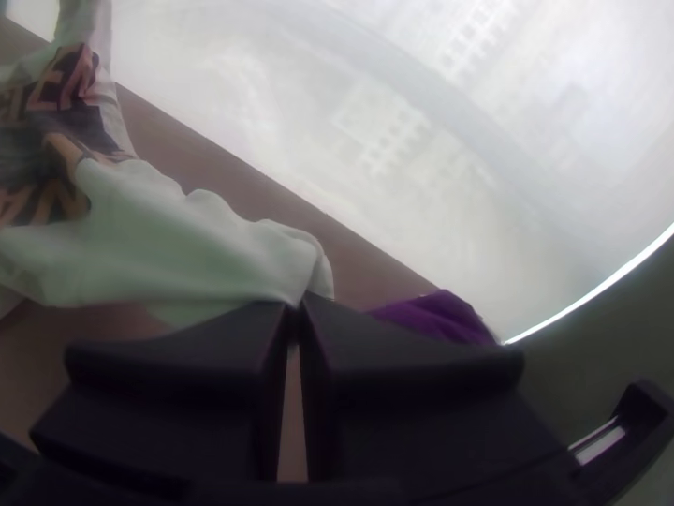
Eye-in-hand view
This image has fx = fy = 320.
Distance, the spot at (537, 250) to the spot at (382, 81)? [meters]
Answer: approx. 0.445 m
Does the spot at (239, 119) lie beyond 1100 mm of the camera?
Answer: no
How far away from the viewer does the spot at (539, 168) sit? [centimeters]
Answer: approx. 46.2 cm
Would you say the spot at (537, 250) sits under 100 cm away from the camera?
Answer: yes
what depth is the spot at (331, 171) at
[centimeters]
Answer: approx. 57.7 cm
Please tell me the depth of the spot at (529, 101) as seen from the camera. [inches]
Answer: approx. 15.8 in
